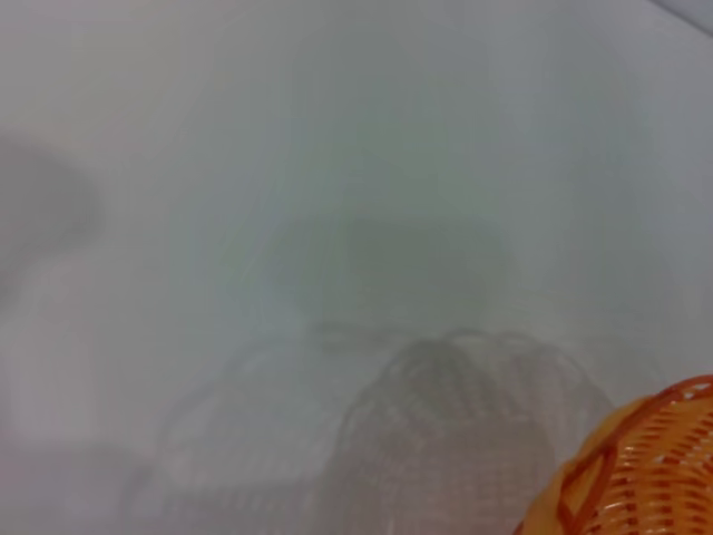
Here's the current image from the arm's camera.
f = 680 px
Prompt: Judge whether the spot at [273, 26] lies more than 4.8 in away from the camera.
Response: Yes.

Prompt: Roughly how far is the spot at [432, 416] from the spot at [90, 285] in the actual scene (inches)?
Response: 5 in or so.

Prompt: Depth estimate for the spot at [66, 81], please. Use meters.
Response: It's about 0.21 m away.

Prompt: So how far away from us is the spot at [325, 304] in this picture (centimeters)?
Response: Maybe 24 cm.

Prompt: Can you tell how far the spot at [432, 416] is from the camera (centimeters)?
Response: I'd estimate 26 cm.

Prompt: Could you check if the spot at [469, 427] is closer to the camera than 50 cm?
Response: Yes.

